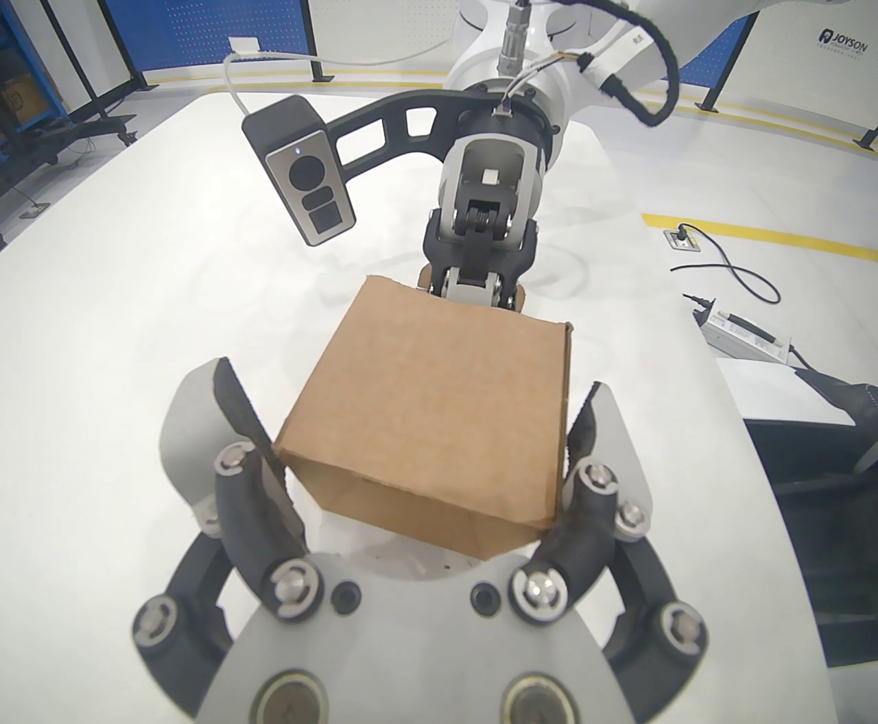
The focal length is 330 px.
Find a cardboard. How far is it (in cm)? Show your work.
Location: (428, 421)
Opposite edges: (305, 385), (563, 451)
Size in the image = sqrt((563 - 305)^2 + (451 - 385)^2) = 266 px
True size ≈ 7.9 cm
Distance = focal length * true size / size in the image = 330 * 7.9 / 266 = 9.8 cm
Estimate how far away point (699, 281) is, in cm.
115.3
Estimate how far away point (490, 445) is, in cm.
9.4
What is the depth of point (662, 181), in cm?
157.4
